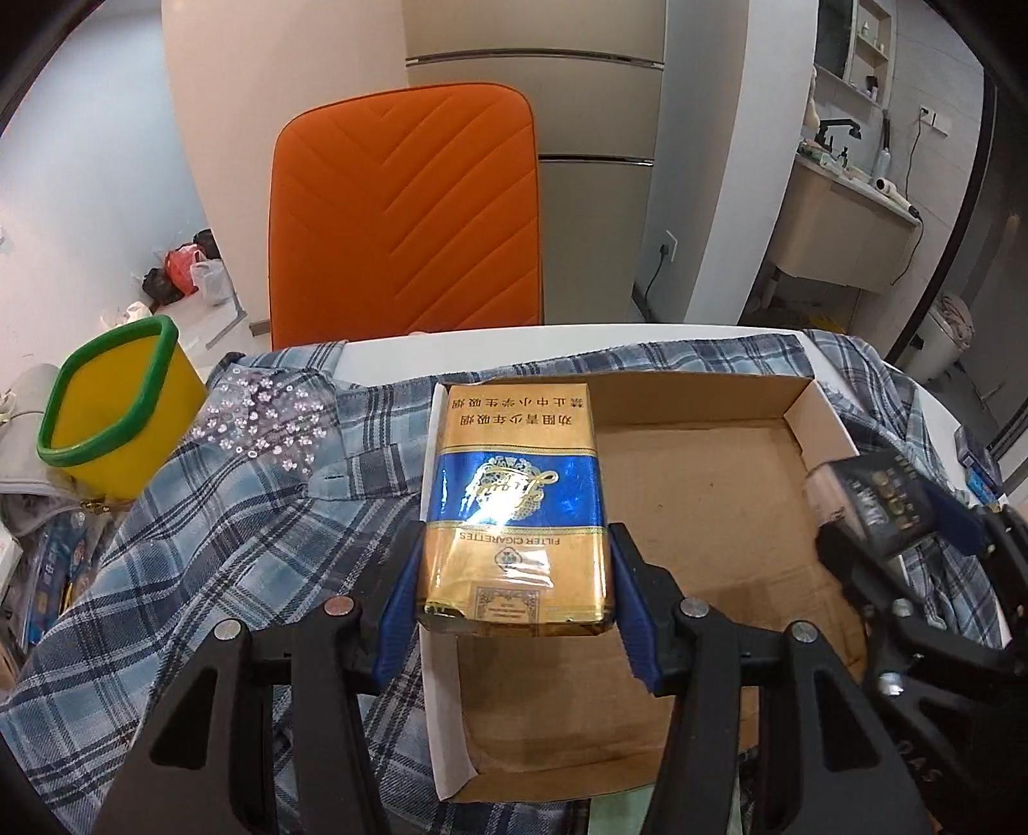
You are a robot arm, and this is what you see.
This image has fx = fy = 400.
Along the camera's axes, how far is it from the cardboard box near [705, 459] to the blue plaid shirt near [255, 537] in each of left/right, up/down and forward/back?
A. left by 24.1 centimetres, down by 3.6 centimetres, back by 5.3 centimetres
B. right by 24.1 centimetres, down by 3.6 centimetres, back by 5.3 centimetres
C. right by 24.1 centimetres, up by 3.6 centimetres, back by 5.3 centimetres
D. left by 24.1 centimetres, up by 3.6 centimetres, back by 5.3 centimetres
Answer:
A
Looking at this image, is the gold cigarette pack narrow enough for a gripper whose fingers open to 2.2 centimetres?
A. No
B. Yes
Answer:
A
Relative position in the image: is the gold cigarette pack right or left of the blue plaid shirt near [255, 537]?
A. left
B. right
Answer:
B
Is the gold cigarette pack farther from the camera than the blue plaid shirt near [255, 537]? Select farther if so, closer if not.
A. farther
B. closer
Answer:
B
